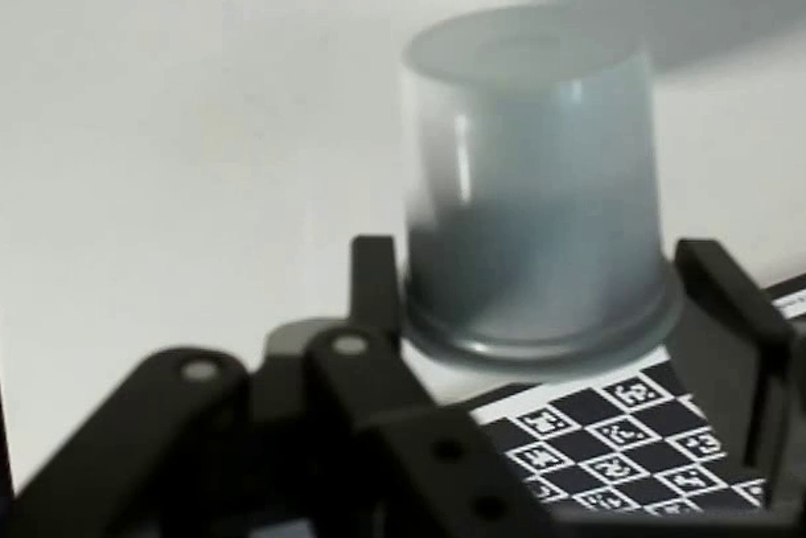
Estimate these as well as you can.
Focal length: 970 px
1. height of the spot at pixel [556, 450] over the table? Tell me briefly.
Measured up from the table, the spot at pixel [556, 450] is at 2.1cm.
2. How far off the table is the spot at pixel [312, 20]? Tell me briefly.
Measured up from the table, the spot at pixel [312, 20] is at 0.0cm.
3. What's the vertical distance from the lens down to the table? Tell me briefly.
The camera is 11.3cm above the table.
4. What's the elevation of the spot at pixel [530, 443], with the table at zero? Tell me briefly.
Relative to the table, the height of the spot at pixel [530, 443] is 1.8cm.
